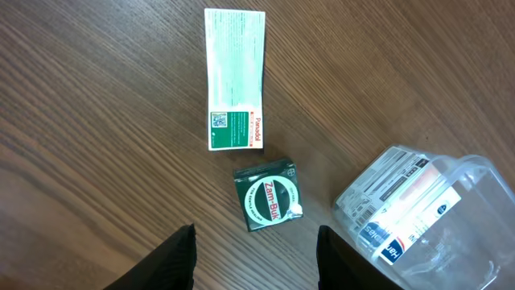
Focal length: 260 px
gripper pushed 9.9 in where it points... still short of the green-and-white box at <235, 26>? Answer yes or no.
No

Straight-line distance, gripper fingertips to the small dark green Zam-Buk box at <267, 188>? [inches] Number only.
6.4

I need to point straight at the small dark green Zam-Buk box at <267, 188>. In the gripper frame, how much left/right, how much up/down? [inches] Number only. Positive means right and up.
(0.4, -3.1)

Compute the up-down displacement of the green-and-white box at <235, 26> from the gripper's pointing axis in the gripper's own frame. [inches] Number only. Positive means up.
2.6

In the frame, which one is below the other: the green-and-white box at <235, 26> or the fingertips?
The fingertips

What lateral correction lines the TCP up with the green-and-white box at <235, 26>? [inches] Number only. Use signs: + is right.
-0.8

